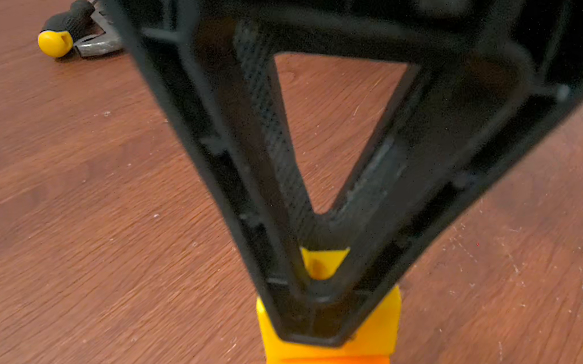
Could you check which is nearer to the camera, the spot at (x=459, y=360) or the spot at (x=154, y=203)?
The spot at (x=459, y=360).
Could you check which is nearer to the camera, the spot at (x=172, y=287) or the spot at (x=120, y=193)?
The spot at (x=172, y=287).
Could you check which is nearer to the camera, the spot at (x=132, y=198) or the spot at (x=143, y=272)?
The spot at (x=143, y=272).
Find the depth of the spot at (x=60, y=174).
9.7 in.
